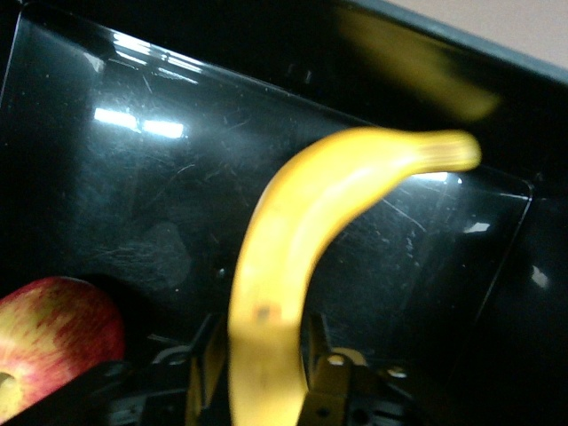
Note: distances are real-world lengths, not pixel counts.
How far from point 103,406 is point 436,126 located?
170mm

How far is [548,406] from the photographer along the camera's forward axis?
149mm

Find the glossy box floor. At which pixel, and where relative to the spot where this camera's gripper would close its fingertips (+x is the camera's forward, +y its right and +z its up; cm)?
(133, 195), offset (3.1, -7.7, 7.4)

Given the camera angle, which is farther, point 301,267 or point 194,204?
point 194,204

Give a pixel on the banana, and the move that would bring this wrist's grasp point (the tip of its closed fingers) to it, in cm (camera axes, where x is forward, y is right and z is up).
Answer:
[293,257], offset (-3.7, 1.3, 4.7)

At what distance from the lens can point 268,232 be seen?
0.127 m

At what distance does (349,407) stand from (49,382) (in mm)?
128

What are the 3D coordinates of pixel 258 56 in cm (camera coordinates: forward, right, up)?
(15.1, -1.2, 7.1)

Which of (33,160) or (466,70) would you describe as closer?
(466,70)

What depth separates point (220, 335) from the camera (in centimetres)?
15.2

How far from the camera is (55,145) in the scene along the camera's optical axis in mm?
192

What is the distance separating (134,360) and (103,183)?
0.355 feet

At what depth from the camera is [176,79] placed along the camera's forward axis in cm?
18.6

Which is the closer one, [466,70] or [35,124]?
[466,70]

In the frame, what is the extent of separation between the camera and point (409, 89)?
0.130m

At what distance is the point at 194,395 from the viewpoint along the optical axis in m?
0.098

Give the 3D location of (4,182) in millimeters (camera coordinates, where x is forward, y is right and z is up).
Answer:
(196, -162, 20)

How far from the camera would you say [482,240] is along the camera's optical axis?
0.641 feet

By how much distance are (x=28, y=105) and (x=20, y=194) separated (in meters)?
0.051
